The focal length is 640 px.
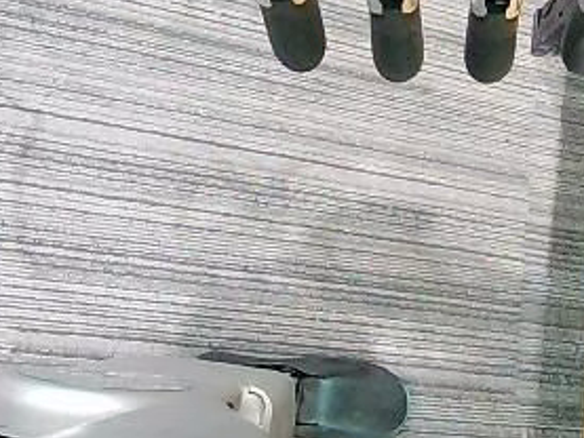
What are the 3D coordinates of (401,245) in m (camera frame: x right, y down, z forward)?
(0.100, 0.024, 0.588)

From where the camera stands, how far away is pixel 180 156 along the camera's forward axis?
590 millimetres

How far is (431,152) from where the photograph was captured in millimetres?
604

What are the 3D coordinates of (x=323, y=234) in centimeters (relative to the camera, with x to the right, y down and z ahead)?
(2.9, 1.4, 58.6)

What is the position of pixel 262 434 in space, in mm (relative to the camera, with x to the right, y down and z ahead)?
(-7, 62, 197)

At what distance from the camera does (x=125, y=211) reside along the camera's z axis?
22.92 inches

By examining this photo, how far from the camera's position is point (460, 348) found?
1.895 feet

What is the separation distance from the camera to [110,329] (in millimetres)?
569

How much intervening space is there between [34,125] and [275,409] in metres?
0.371

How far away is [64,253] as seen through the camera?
575 mm

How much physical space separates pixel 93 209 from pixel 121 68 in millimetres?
124

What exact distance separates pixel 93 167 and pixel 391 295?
0.272 meters

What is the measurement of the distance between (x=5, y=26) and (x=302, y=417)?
1.331ft

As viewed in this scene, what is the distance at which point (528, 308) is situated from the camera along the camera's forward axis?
58.7 cm

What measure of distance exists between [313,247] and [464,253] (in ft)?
0.468

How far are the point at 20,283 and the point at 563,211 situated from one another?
0.478m

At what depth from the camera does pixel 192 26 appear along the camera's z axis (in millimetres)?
608

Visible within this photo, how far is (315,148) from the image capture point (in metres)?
0.598
